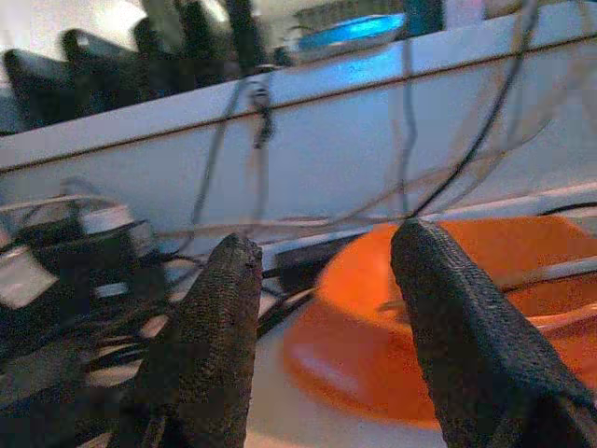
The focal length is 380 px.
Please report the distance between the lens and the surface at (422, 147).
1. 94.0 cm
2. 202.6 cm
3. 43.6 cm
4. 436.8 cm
3

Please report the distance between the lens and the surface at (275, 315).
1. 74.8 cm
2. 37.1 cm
2

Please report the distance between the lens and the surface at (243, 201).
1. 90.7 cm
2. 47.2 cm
2

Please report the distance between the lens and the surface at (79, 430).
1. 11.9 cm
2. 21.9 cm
2

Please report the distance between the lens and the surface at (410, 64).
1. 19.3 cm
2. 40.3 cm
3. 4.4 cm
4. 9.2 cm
2

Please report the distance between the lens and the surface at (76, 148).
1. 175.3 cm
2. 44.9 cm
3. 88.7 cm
2

